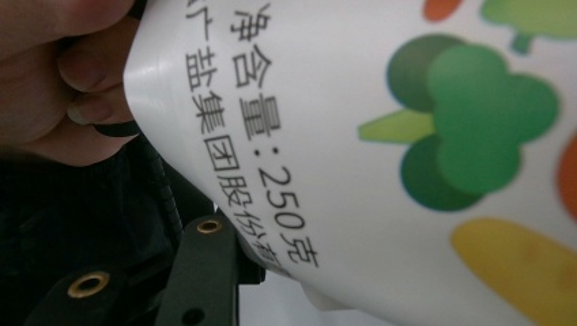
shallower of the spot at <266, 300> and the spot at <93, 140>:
The spot at <93, 140>
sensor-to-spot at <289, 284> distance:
24 cm
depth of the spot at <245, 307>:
26 cm
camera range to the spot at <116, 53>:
10 cm
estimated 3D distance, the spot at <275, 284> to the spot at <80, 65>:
21 cm
